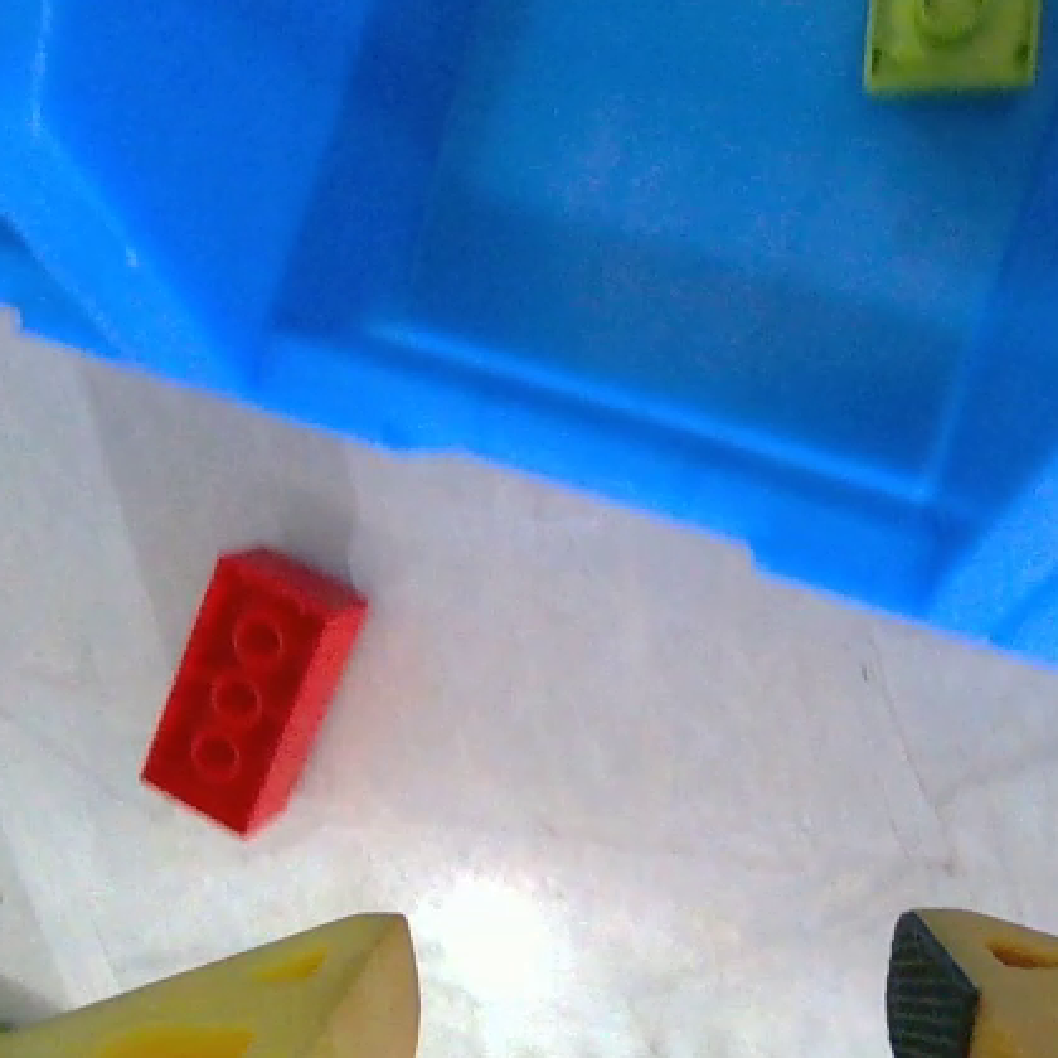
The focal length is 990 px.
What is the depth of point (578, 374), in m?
0.225
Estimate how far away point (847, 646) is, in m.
0.228
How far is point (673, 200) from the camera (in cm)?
21.6
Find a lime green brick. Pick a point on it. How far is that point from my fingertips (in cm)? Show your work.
Where the fingertips would meet: at (654, 966), depth ≈ 9.3 cm
Lime green brick: at (938, 36), depth ≈ 19.0 cm
Forward = object depth − fingertip depth = 19.0 − 9.3 = 9.7 cm
Right of the fingertips ≈ 5.7 cm
Down from the fingertips ≈ -14.3 cm
Distance = √(forward² + right² + down²) = √(9.7² + 5.7² + (-14.3)²) = 18.2 cm
